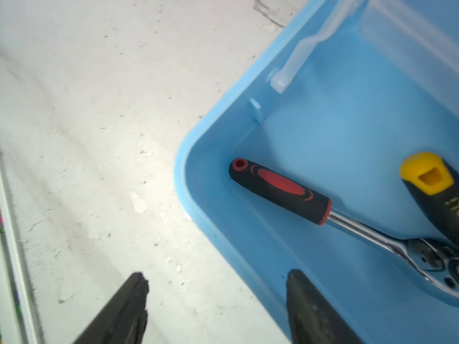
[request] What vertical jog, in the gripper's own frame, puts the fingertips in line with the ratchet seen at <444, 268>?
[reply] 0.033 m down
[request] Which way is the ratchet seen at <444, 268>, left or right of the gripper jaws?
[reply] right
